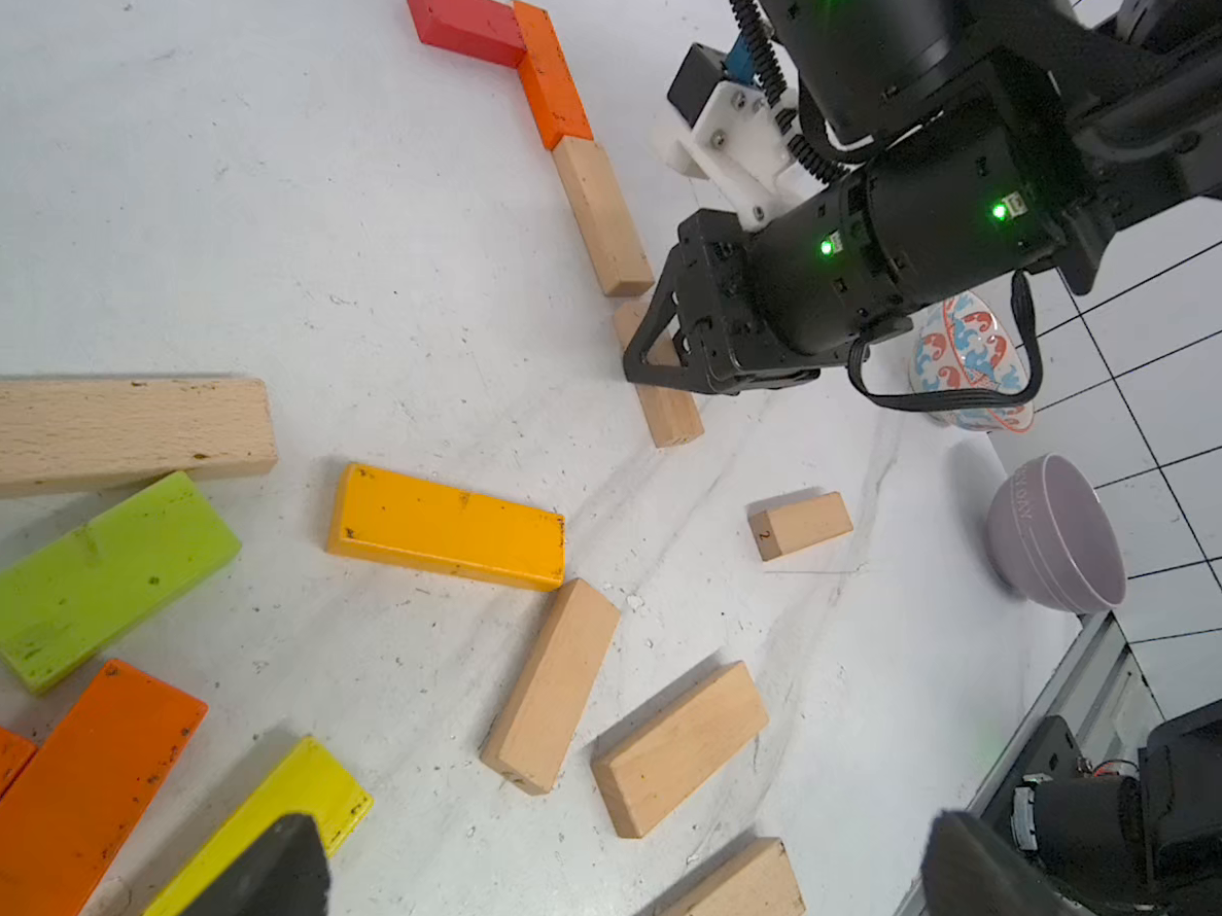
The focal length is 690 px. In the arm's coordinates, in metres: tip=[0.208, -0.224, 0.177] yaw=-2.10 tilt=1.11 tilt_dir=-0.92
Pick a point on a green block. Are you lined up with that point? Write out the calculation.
Green block: pixel (144, 553)
Spot straight below the gripper: (281, 857)
Error right in the picture ~ -0.057 m
Error up in the picture ~ 0.072 m
Picture right, in the arm's axes = (cos(yaw), sin(yaw)) = (cos(-2.10), sin(-2.10)) = (-0.505, -0.863)
Picture up, in the arm's axes = (-sin(yaw), cos(yaw)) = (0.863, -0.505)
Move = error right * picture right + error up * picture up = -0.057 * (-0.505, -0.863) + 0.072 * (0.863, -0.505) = (0.091, 0.013) m
New position = tip + move = (0.208, -0.224) + (0.091, 0.013) = (0.299, -0.211) m
Length of the move = sqrt(0.091**2 + 0.013**2) = 0.092 m
Lined up (within 0.02 m)? 0.092 >= 0.02, so no
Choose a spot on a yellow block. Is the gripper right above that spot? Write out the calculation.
Yellow block: pixel (405, 522)
Spot straight below the gripper: (281, 857)
Error right in the picture ~ 0.017 m
Error up in the picture ~ 0.099 m
Picture right, in the arm's axes = (cos(yaw), sin(yaw)) = (cos(-2.10), sin(-2.10)) = (-0.505, -0.863)
Picture up, in the arm's axes = (-sin(yaw), cos(yaw)) = (0.863, -0.505)
Move = error right * picture right + error up * picture up = 0.017 * (-0.505, -0.863) + 0.099 * (0.863, -0.505) = (0.077, -0.065) m
New position = tip + move = (0.208, -0.224) + (0.077, -0.065) = (0.285, -0.289) m
Length of the move = sqrt(0.077**2 + (-0.065)**2) = 0.101 m
Lined up (within 0.02 m)? 0.101 >= 0.02, so no
